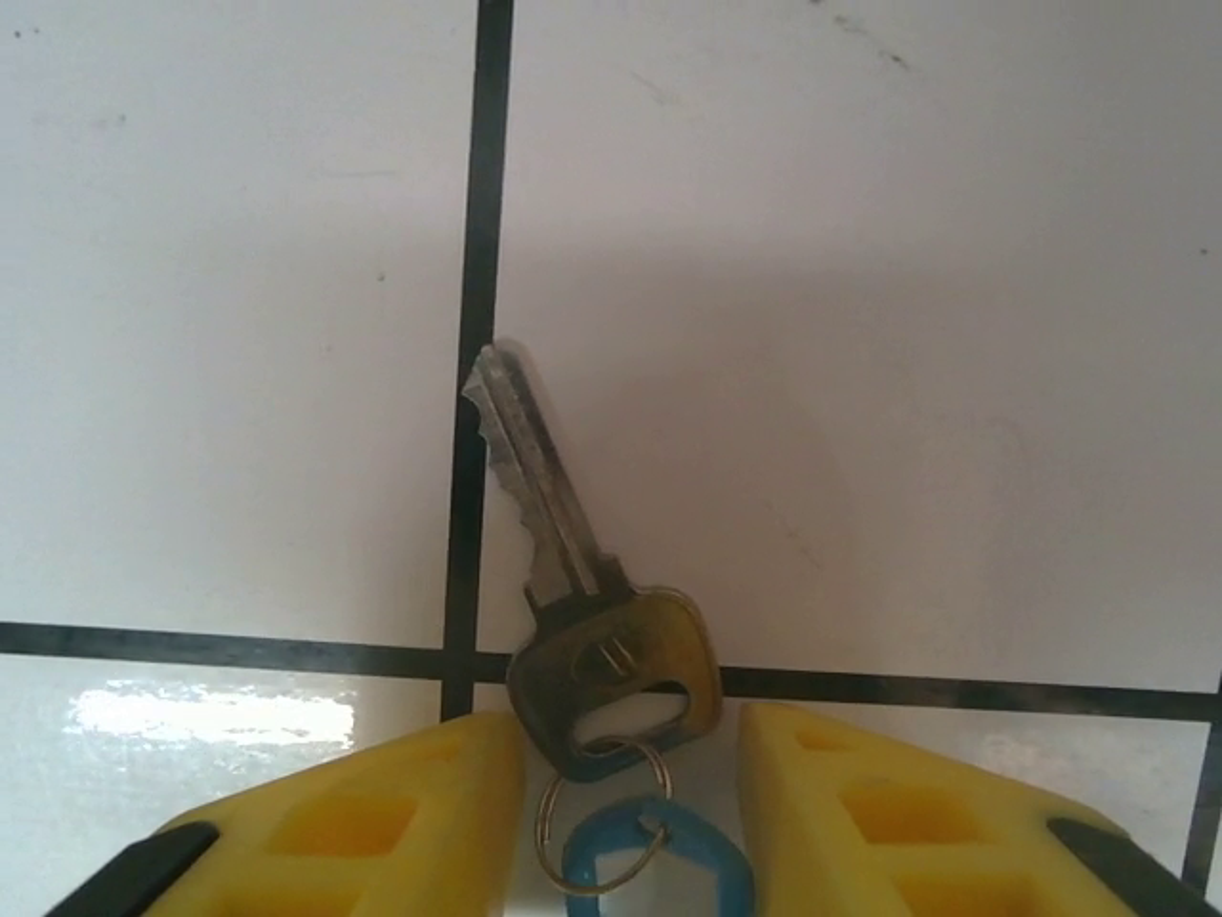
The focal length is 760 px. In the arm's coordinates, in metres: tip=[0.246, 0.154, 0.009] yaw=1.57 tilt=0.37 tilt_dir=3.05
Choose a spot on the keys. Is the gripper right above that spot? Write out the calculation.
Keys: pixel (608, 660)
Spot straight below the gripper: (627, 744)
Offset right in the image: about -0.002 m
Offset up in the image: about 0.011 m
Image right, in the arm's axes = (cos(yaw), sin(yaw)) = (cos(1.57), sin(1.57)) = (0.001, 1.000)
Image up, in the arm's axes = (-sin(yaw), cos(yaw)) = (-1.000, 0.001)
Move = offset right * image right + offset up * image up = -0.002 * (0.001, 1.000) + 0.011 * (-1.000, 0.001) = (-0.011, -0.002) m
Target = tip + move = (0.246, 0.154) + (-0.011, -0.002) = (0.235, 0.152) m
Length of the move = sqrt((-0.011)^2 + (-0.002)^2) = 0.011 m
Lined up (within 0.02 m)? 0.011 < 0.02, so yes
